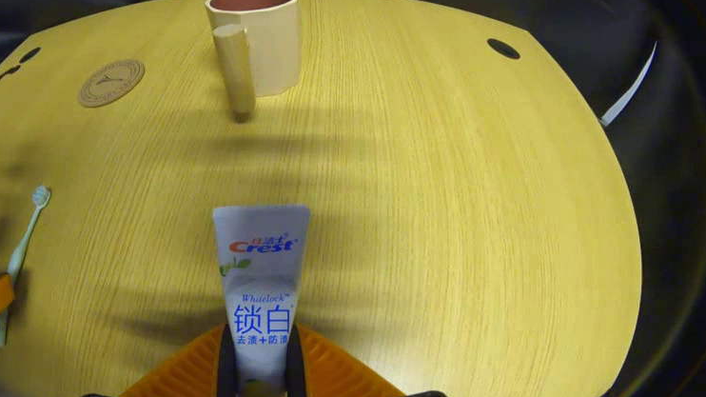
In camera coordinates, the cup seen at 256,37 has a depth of 197 mm.
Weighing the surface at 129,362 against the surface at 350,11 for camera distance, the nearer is the surface at 129,362.
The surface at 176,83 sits 254 mm from the camera.
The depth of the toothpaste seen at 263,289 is 120 mm.
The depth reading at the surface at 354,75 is 285 mm.
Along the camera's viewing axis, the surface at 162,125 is 226 mm out.
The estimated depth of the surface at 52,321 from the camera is 127 mm.
